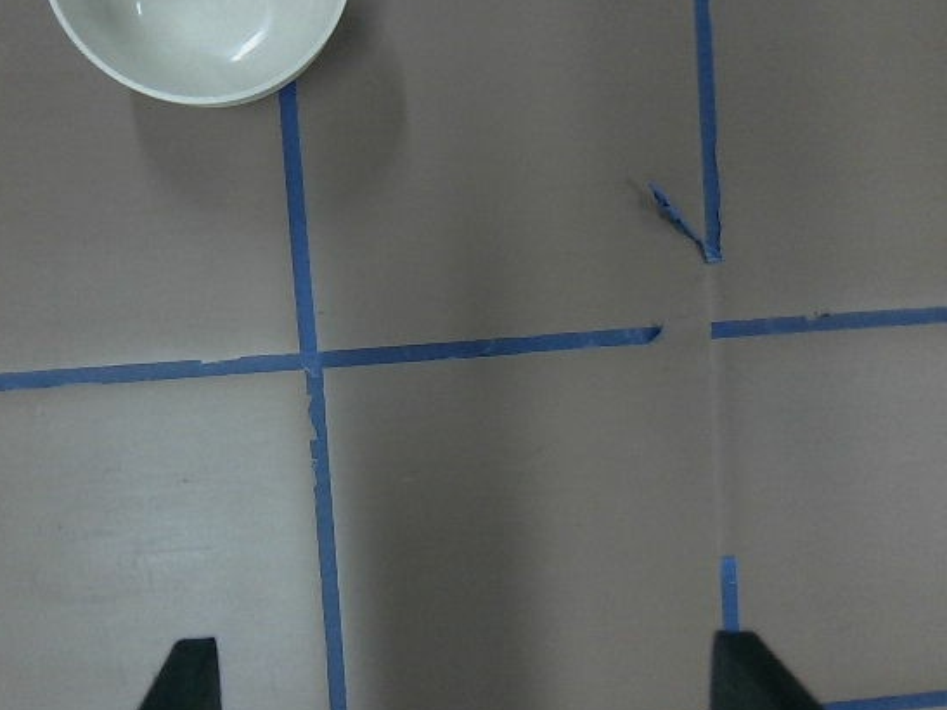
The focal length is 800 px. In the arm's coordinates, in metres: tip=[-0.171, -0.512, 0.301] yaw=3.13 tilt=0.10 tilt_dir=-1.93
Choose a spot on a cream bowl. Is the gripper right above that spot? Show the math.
Cream bowl: pixel (198, 16)
Going straight down, the gripper lands at: (406, 450)
Gap right in the picture ≈ -0.111 m
Gap up in the picture ≈ 0.245 m
Picture right, in the arm's axes = (cos(yaw), sin(yaw)) = (cos(3.13), sin(3.13)) = (-1.000, 0.012)
Picture up, in the arm's axes = (-sin(yaw), cos(yaw)) = (-0.012, -1.000)
Move = gap right * picture right + gap up * picture up = -0.111 * (-1.000, 0.012) + 0.245 * (-0.012, -1.000) = (0.108, -0.246) m
Target = tip + move = (-0.171, -0.512) + (0.108, -0.246) = (-0.063, -0.758) m
Distance to move = sqrt(0.108^2 + (-0.246)^2) = 0.269 m
Lined up (within 0.02 m)? 0.269 >= 0.02, so no
